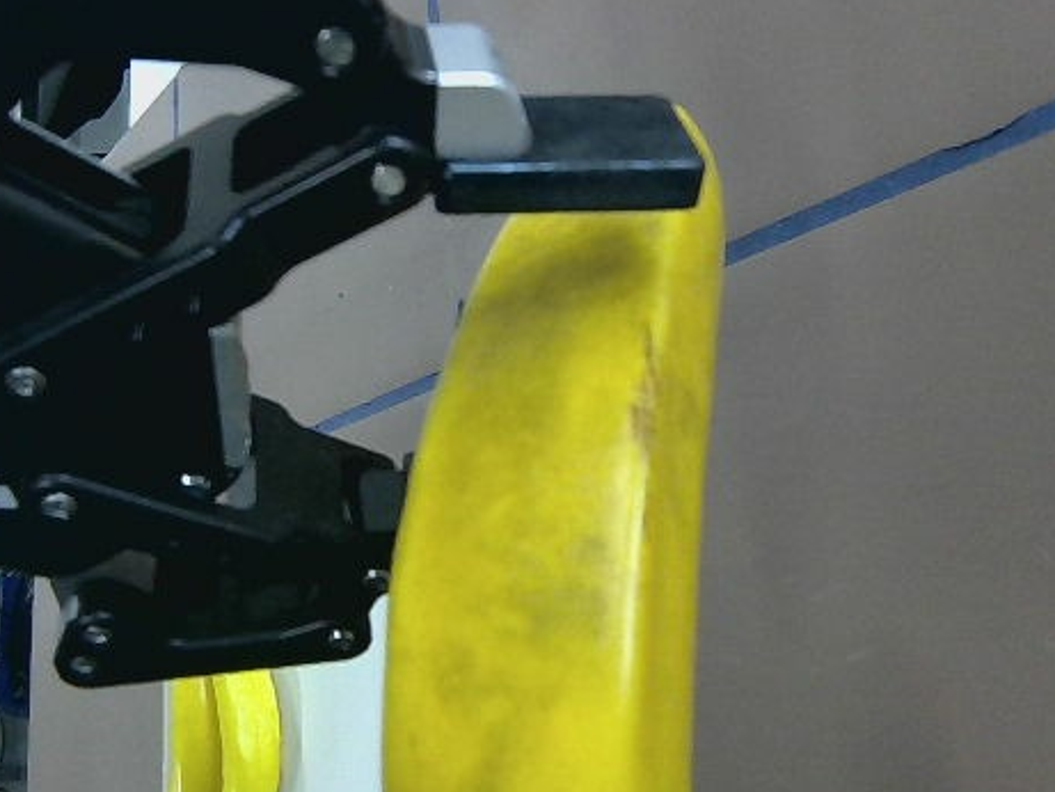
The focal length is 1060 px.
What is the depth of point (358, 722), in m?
0.64
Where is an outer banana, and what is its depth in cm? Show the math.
Location: (248, 713)
Edges: (224, 763), (281, 762)
Size in pixels = √((281 − 224)² + (763 − 762)²) = 57 px
Physical size ≈ 3.9 cm
Distance from the camera = focal length × physical size / size in pixels = 1060 × 3.9 / 57 = 72.5 cm
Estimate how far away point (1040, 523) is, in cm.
34.2
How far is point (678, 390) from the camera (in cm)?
14.3
